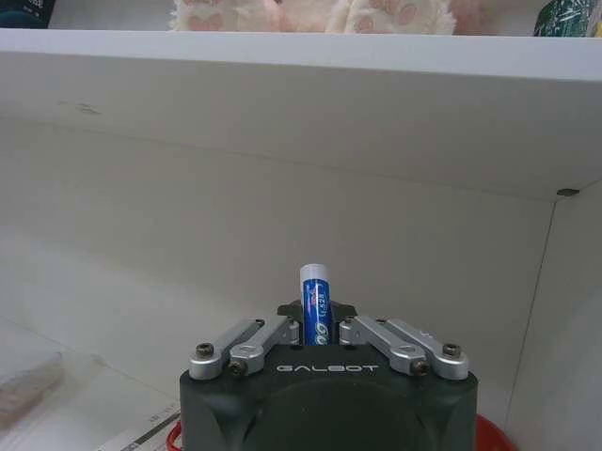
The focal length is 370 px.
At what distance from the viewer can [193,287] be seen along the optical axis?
18.52 inches

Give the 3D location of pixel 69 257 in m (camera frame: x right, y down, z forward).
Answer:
(-0.343, 0.044, 0.553)

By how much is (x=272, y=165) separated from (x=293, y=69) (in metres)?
0.251

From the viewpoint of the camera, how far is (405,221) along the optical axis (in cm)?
38.6

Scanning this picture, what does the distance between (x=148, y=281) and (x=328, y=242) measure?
256 millimetres

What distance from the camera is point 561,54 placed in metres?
0.146

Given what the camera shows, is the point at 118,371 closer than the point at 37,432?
No

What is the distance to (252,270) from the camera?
17.46 inches

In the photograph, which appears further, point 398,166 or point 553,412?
point 398,166

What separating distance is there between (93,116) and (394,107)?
37.4 centimetres

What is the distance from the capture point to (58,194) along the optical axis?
0.573 metres

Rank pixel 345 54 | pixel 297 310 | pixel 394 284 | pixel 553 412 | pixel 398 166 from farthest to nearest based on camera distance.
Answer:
1. pixel 394 284
2. pixel 398 166
3. pixel 553 412
4. pixel 297 310
5. pixel 345 54

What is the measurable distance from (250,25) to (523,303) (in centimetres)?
33.3

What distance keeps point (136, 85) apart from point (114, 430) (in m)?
0.338

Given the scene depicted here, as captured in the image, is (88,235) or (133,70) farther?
(88,235)

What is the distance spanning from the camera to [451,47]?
161 millimetres

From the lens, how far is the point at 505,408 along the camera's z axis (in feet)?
1.120

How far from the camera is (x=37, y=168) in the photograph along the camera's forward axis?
596mm

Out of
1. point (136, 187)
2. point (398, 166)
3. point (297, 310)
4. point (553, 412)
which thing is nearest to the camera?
point (297, 310)

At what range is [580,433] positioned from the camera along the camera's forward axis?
0.203 meters

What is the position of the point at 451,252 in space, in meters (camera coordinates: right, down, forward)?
(0.155, 0.024, 0.369)

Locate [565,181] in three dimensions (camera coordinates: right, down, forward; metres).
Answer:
(0.199, -0.035, 0.269)

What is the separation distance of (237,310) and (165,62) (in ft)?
0.985
